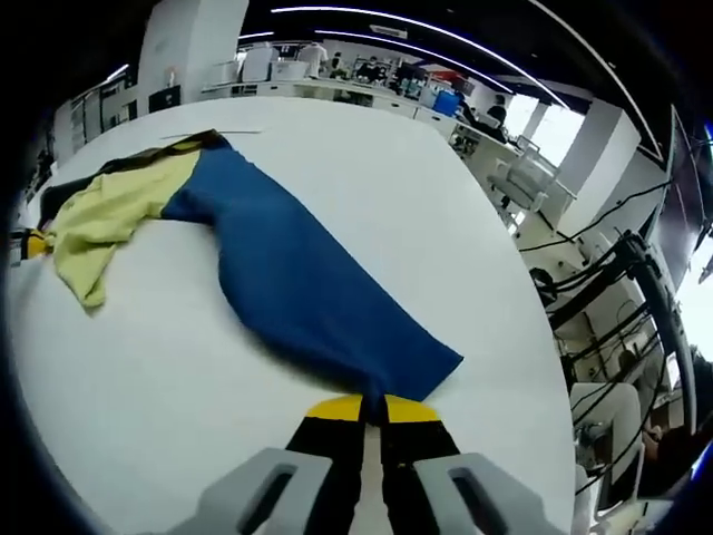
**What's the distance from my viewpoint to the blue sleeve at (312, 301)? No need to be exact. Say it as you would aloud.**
One hundred forty-one millimetres.

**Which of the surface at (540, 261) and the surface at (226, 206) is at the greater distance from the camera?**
The surface at (540, 261).

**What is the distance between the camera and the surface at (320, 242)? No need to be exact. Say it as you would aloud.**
One hundred seventy-five millimetres.

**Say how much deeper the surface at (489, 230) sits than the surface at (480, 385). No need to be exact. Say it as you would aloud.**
One hundred forty-seven millimetres.

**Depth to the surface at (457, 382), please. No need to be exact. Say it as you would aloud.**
One hundred thirty-seven millimetres.

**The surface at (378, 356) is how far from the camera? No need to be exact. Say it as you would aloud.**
One hundred twenty-nine millimetres.

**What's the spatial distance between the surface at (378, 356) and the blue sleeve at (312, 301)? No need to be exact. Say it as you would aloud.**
Fifty-one millimetres.

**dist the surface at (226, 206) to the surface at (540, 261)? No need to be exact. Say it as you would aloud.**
Two thousand five hundred seventy-seven millimetres.

